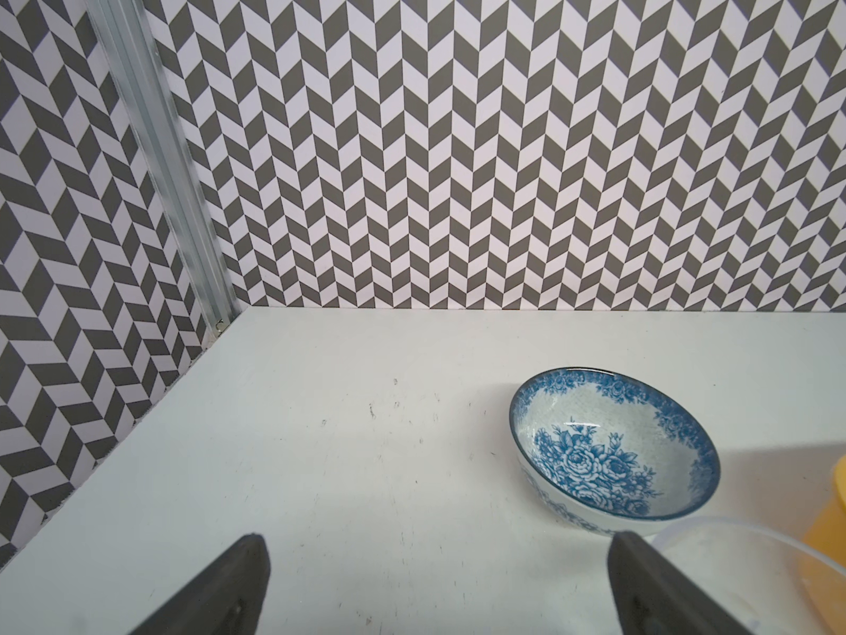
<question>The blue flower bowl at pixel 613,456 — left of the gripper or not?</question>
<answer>No</answer>
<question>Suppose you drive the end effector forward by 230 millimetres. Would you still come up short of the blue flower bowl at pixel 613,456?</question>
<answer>No</answer>
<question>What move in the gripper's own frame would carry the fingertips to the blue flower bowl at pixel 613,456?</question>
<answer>139 millimetres to the right, 91 millimetres down, 116 millimetres forward</answer>
